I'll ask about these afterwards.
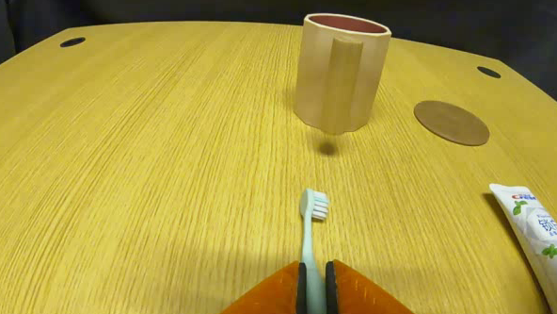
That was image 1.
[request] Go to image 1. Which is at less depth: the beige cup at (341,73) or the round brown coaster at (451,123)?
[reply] The beige cup.
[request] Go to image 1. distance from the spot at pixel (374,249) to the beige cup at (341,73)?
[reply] 0.124 m.
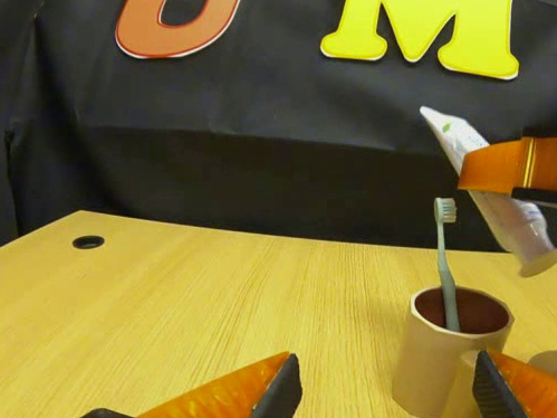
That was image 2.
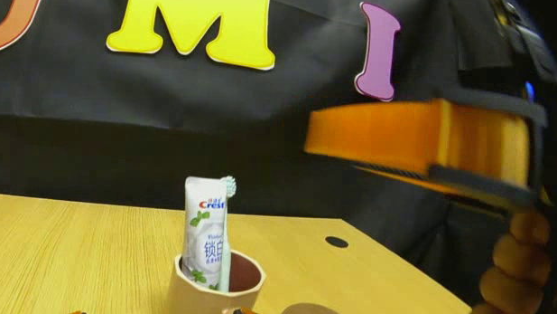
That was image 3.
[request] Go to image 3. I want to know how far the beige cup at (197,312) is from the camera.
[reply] 0.168 m.
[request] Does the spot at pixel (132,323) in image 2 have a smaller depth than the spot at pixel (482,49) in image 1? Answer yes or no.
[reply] Yes.
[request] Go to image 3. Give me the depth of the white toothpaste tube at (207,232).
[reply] 0.177 m.
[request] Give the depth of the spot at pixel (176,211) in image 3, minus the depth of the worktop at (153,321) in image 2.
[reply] 0.178 m.
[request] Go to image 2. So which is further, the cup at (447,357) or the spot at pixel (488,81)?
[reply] The spot at pixel (488,81).
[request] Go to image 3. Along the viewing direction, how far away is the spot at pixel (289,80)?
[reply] 0.589 m.
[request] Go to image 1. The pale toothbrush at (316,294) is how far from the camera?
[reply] 0.126 m.
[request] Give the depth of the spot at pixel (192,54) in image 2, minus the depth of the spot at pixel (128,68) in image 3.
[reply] 0.104 m.
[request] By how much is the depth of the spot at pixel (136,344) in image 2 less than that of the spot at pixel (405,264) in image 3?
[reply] 0.257 m.
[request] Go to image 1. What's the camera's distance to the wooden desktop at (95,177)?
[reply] 0.192 m.
